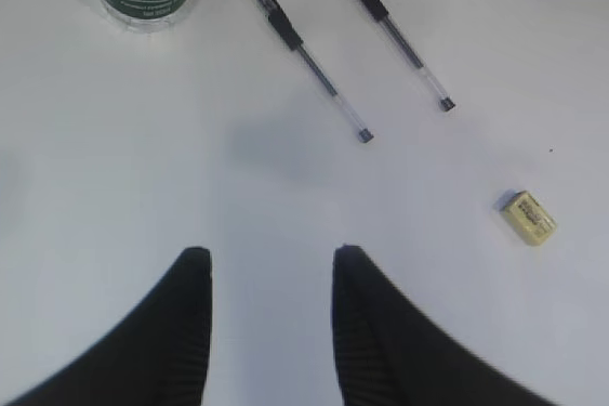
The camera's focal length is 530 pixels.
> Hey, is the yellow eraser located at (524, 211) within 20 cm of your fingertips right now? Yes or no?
no
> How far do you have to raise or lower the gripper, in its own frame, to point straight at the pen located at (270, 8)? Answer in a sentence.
It's 2.8 cm up in the gripper's frame.
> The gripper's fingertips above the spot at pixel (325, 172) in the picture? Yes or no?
No.
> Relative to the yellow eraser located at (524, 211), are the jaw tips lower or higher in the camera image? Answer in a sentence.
The jaw tips are lower in the camera image.
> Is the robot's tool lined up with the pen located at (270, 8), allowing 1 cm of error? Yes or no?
no
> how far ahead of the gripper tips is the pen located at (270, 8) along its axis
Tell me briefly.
The pen located at (270, 8): 28.5 cm.
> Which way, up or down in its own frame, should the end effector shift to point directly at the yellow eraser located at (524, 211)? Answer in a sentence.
You'd move down.
